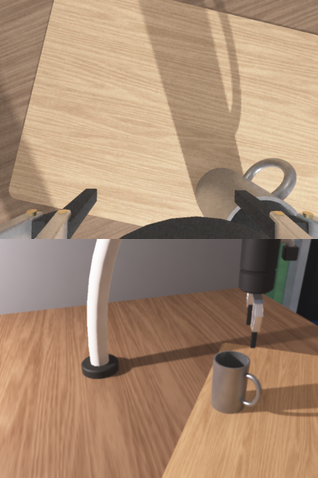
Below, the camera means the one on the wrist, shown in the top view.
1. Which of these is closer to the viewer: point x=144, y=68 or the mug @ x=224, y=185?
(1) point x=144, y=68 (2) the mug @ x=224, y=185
2
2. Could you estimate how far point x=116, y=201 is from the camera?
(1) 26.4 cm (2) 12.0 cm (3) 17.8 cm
1
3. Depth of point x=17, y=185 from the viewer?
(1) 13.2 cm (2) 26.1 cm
2
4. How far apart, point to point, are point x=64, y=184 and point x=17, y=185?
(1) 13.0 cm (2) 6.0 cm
2
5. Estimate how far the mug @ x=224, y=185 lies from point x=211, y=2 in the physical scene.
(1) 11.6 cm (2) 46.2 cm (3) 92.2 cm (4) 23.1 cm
4
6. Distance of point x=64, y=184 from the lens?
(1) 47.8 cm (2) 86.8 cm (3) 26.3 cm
3
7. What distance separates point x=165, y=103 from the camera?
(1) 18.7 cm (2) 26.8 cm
2
